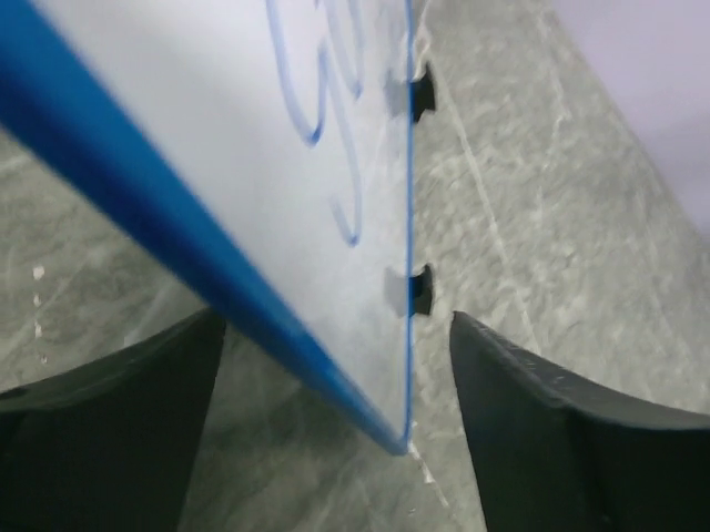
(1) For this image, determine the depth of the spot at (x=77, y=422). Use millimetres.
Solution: approx. 72 millimetres
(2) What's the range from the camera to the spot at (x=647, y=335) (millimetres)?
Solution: approx. 380 millimetres
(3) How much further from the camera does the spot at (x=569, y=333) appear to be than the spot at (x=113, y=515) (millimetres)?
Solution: approx. 228 millimetres
